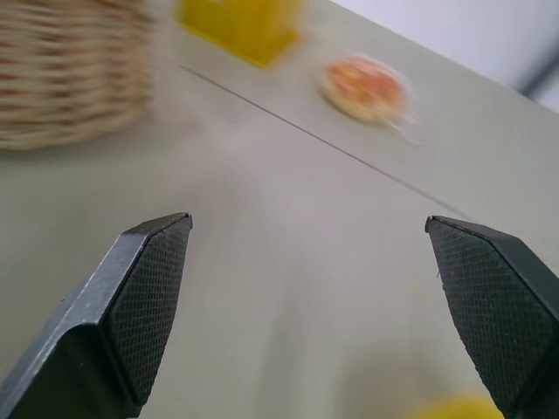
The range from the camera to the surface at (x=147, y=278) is 70 millimeters.
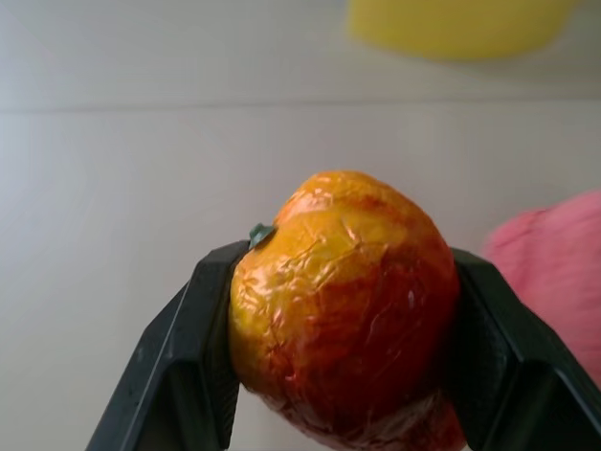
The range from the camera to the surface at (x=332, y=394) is 62 millimeters.
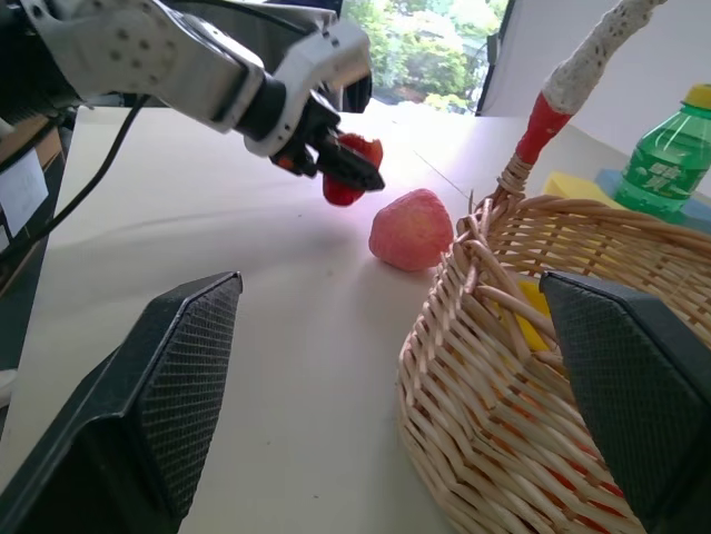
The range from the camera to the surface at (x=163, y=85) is 267 millimeters.
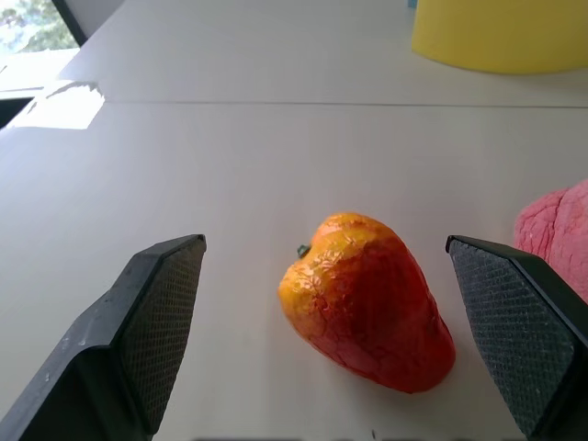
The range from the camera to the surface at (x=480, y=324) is 87 millimeters.
